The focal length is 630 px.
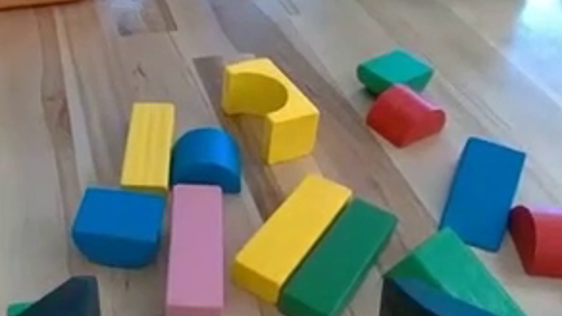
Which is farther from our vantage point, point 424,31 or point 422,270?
point 424,31

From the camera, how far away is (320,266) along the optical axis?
0.284 metres

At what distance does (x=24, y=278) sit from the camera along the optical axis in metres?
0.269

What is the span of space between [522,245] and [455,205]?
0.036 m

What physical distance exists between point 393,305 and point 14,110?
32.2 cm

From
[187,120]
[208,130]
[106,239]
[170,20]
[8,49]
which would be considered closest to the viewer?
[106,239]

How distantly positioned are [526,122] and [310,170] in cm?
15.1

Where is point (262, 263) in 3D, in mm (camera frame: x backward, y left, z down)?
(-278, 9, 47)

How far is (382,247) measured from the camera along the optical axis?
0.999 feet

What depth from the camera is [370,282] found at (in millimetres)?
298

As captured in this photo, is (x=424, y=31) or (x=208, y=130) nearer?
(x=208, y=130)

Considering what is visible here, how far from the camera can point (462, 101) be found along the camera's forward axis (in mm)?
428

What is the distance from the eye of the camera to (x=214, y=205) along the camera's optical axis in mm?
301

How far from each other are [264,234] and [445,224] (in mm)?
97

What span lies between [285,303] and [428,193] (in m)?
0.118

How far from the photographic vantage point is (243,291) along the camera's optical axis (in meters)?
0.282

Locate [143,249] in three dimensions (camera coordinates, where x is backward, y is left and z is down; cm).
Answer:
(-27.5, 6.2, 4.1)

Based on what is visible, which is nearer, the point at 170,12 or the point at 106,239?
the point at 106,239

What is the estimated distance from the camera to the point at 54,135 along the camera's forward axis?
35.0cm

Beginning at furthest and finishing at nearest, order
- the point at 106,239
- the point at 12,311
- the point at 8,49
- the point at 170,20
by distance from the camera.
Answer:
the point at 170,20
the point at 8,49
the point at 106,239
the point at 12,311

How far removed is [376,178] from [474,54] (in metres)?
0.170

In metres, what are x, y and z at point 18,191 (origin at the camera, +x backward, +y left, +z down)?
(-0.311, 0.138, 0.017)

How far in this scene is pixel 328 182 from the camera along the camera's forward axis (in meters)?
0.326
